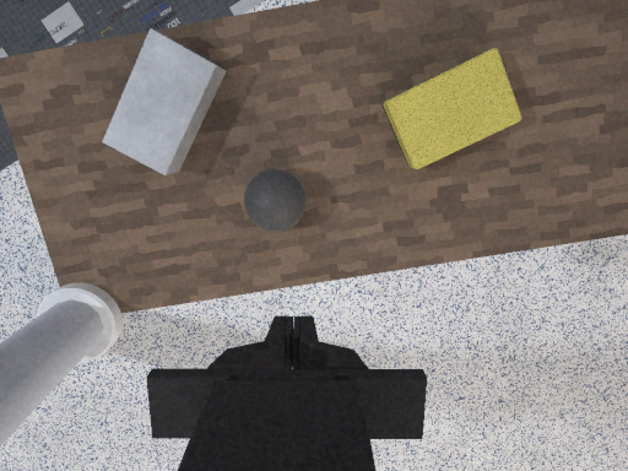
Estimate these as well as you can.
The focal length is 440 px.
How far into the scene is the surface at (x=439, y=233), counting from the camera, in inches? Roughly is fine. -> roughly 19 in
How far into the scene is the box seen at (x=163, y=104), counting from the camera, in inches? Roughly is fine. -> roughly 16 in
How far into the scene is the ball seen at (x=275, y=200), counting from the camera, in inches? Roughly is fine. -> roughly 16 in
How far into the scene is the sponge seen at (x=453, y=109), counting from the camera, in inches? Roughly is fine. -> roughly 17 in
How far into the scene is the surface at (x=168, y=75), counting from the camera, in inches? Roughly is fine. -> roughly 16 in
How far into the scene is the surface at (x=314, y=299), counting from the camera, in inches? Roughly is fine. -> roughly 20 in
What is the distance between the camera and the surface at (x=346, y=218), in inches? Roughly is fine. -> roughly 19 in
How far off is the surface at (x=344, y=180) from whoever took this picture, in inches? Roughly is fine. -> roughly 19 in
